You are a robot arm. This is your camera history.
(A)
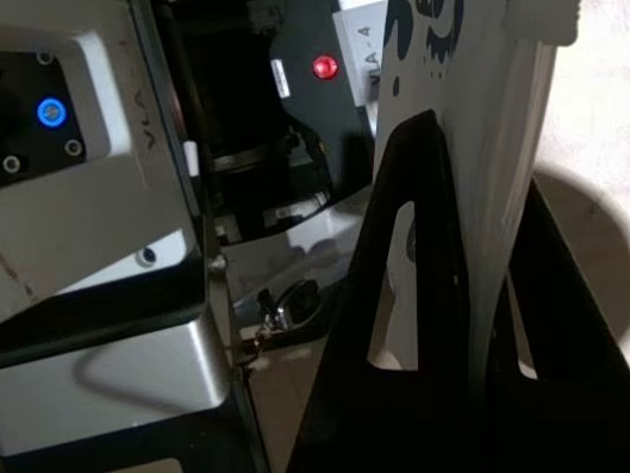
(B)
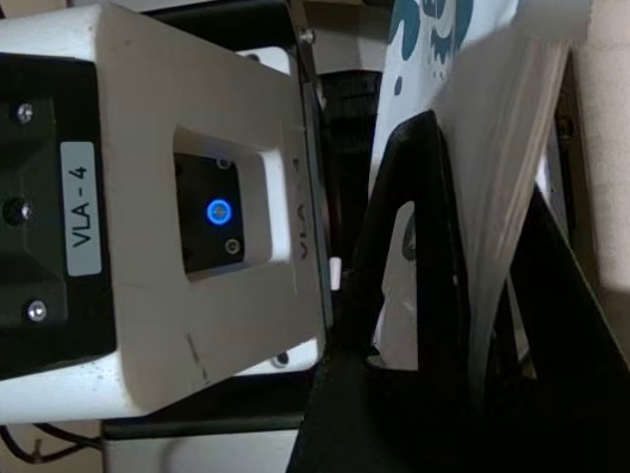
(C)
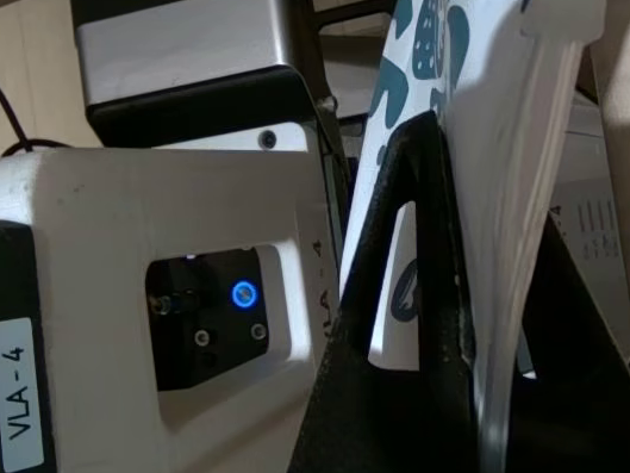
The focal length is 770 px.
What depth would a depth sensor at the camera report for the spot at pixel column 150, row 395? 27.4 cm
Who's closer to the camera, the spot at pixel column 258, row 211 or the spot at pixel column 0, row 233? the spot at pixel column 0, row 233
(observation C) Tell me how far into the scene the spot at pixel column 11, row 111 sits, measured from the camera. 147.7 cm
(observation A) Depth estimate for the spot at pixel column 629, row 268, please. 30.4 cm
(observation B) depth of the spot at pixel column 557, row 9 7.1 cm
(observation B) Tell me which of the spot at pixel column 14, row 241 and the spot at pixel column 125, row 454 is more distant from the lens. the spot at pixel column 125, row 454
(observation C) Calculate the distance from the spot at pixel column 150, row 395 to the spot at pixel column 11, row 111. 133.9 cm
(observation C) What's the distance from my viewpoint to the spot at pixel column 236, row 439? 32.8 cm
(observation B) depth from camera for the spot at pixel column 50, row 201 23.6 cm
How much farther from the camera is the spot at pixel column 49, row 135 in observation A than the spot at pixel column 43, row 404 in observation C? 23.2 cm
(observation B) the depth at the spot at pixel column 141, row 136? 27.2 cm
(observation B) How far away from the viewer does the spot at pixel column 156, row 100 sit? 28.7 cm
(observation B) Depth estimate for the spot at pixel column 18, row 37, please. 25.4 cm
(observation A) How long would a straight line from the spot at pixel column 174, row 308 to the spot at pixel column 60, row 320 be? 6.9 cm
